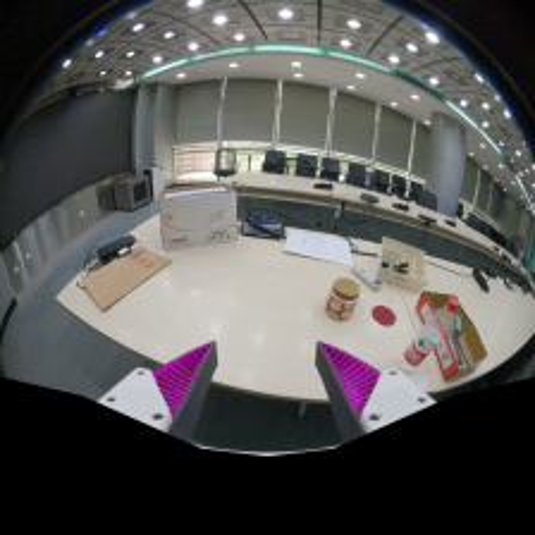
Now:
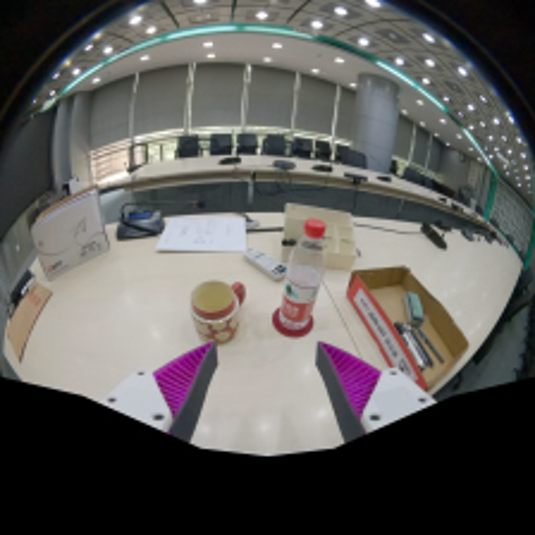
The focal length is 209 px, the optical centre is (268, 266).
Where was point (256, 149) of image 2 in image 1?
[339, 175]
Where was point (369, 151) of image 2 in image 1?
[439, 193]
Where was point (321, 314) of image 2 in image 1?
[400, 316]
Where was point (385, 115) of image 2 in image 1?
[455, 158]
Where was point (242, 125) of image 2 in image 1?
[326, 149]
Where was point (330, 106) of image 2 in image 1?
[407, 141]
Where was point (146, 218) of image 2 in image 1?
[270, 224]
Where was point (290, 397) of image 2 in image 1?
[381, 359]
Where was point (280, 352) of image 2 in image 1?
[376, 332]
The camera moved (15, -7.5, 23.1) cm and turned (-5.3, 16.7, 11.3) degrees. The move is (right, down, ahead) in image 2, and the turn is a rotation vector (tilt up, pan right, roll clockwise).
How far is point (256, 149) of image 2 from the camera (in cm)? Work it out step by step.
Match in image 1: (339, 175)
Lens distortion: too large to triangulate
Depth by eye ~ 428.0 cm
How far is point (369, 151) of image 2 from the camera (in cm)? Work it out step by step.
Match in image 1: (439, 193)
Lens distortion: too large to triangulate
Depth by eye ~ 355.1 cm
